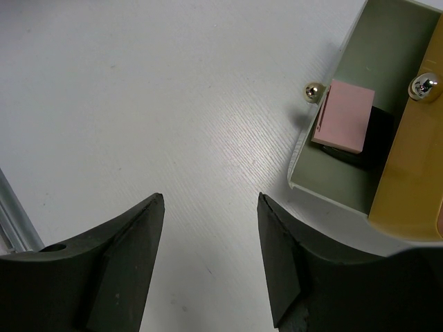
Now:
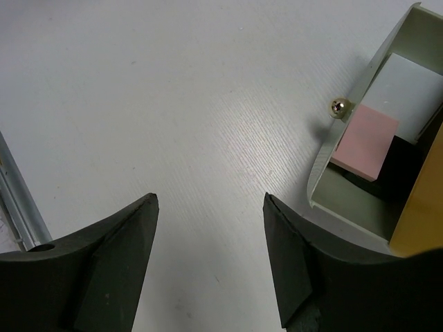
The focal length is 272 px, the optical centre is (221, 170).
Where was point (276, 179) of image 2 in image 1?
[260, 168]
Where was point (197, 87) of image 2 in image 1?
[176, 85]
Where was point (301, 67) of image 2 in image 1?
[276, 58]
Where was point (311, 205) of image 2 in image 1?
[291, 187]
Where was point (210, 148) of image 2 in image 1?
[193, 143]
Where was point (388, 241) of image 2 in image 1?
[367, 214]
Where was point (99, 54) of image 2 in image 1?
[79, 61]
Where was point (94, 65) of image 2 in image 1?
[75, 72]
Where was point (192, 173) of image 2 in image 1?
[178, 169]
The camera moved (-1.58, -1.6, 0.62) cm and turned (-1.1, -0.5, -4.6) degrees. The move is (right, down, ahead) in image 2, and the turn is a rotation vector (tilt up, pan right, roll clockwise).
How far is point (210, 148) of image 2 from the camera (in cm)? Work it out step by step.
In image 1: (193, 143)
Lens distortion: small
With the camera's turn undone = (193, 143) rotated by (1.1, 0.5, 4.6) degrees = (198, 136)
Shift in x = 198 - 210 = -12 px
Pixels from centre = 198 - 221 = -23 px
Depth = (focal length * move right - pixels from centre * move ahead) / shift = (272 * (-1.58) - (-23) * 0.62) / (-12) = (-429.76 - (-14.26)) / (-12) = -415.5 / (-12) = 34.6 cm
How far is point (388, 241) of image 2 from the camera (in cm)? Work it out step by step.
In image 1: (367, 214)
Lens distortion: small
With the camera's turn undone = (367, 214) rotated by (1.1, 0.5, 4.6) degrees = (366, 221)
Shift in x = 366 - 388 = -22 px
Pixels from centre = 366 - 221 = 145 px
Depth = (focal length * move right - pixels from centre * move ahead) / shift = (272 * (-1.58) - 145 * 0.62) / (-22) = (-429.76 - 89.9) / (-22) = -519.66 / (-22) = 23.6 cm
